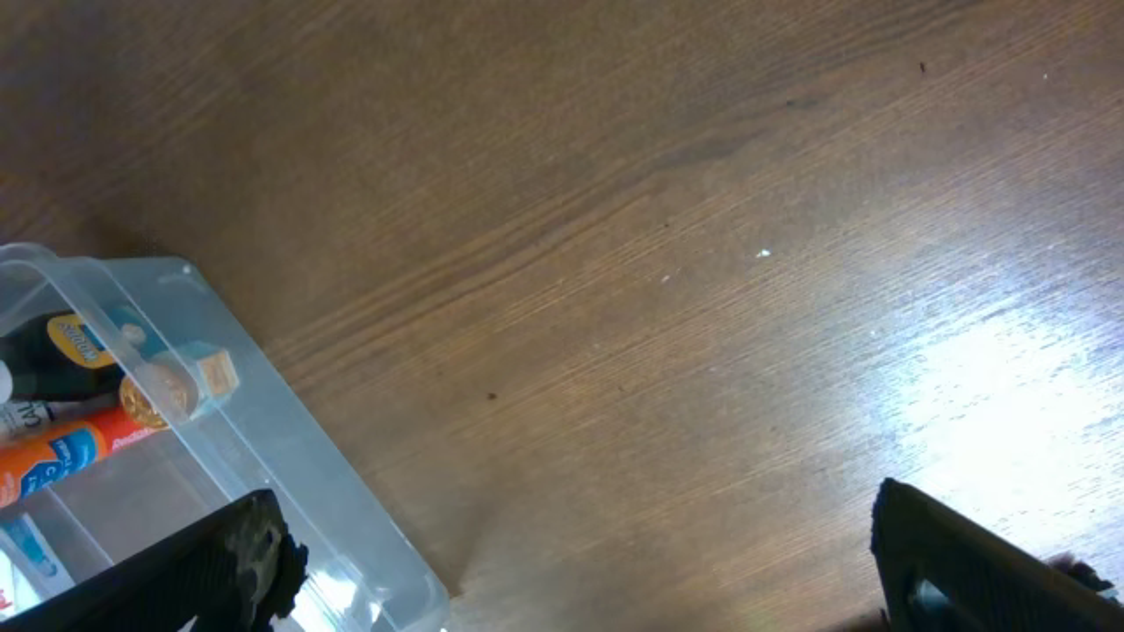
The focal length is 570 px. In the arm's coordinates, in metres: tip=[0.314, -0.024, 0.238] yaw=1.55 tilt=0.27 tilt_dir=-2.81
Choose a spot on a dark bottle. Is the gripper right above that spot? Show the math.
Dark bottle: pixel (60, 367)
Going straight down, the gripper lands at: (599, 302)
Error right in the image ~ -0.288 m
Error up in the image ~ -0.032 m
Image right, in the arm's axes = (cos(yaw), sin(yaw)) = (cos(1.55), sin(1.55)) = (0.021, 1.000)
Image up, in the arm's axes = (-sin(yaw), cos(yaw)) = (-1.000, 0.021)
Move = error right * image right + error up * image up = -0.288 * (0.021, 1.000) + (-0.032) * (-1.000, 0.021) = (0.026, -0.289) m
New position = tip + move = (0.314, -0.024) + (0.026, -0.289) = (0.340, -0.313) m
Distance to move = sqrt(0.026**2 + (-0.289)**2) = 0.290 m
Lined up (within 0.02 m)? 0.290 >= 0.02, so no
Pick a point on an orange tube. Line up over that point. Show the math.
Orange tube: pixel (57, 453)
Going straight down, the gripper lands at: (599, 302)
Error right in the image ~ -0.275 m
Error up in the image ~ -0.072 m
Image right, in the arm's axes = (cos(yaw), sin(yaw)) = (cos(1.55), sin(1.55)) = (0.021, 1.000)
Image up, in the arm's axes = (-sin(yaw), cos(yaw)) = (-1.000, 0.021)
Move = error right * image right + error up * image up = -0.275 * (0.021, 1.000) + (-0.072) * (-1.000, 0.021) = (0.066, -0.277) m
New position = tip + move = (0.314, -0.024) + (0.066, -0.277) = (0.380, -0.301) m
Distance to move = sqrt(0.066**2 + (-0.277)**2) = 0.285 m
Lined up before the move (within 0.02 m)? 0.285 >= 0.02, so no
